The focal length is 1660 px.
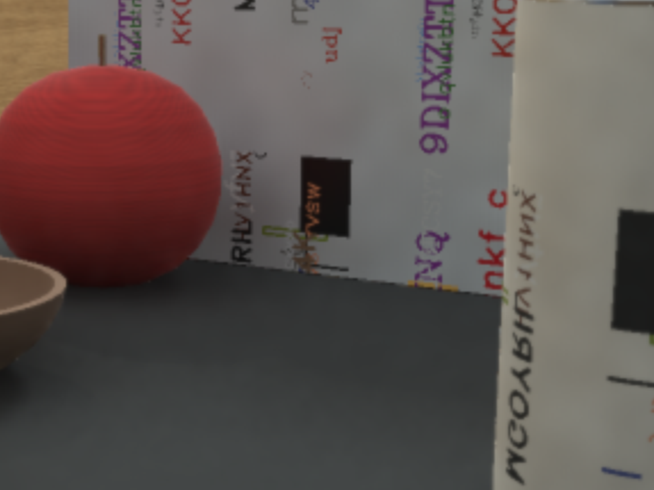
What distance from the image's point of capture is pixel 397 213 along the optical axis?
1.838 feet

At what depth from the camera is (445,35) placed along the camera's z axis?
0.543 m

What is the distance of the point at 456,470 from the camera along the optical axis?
376mm

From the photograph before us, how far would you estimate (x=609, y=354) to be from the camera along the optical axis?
1.015 ft

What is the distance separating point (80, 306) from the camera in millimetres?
524

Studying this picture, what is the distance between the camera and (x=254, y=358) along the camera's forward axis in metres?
0.466

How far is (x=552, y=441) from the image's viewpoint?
0.320 meters

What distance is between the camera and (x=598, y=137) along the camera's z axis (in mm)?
305

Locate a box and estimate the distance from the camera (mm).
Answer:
(372, 1), 552 mm
